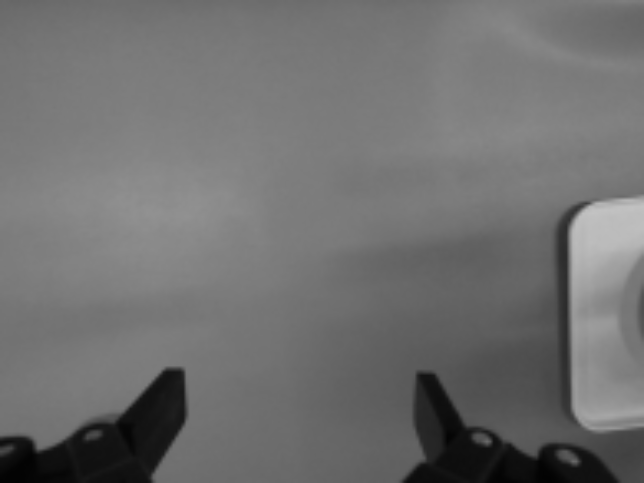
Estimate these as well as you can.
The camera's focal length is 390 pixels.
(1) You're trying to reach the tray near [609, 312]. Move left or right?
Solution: right
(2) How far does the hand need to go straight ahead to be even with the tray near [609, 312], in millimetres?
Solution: 271
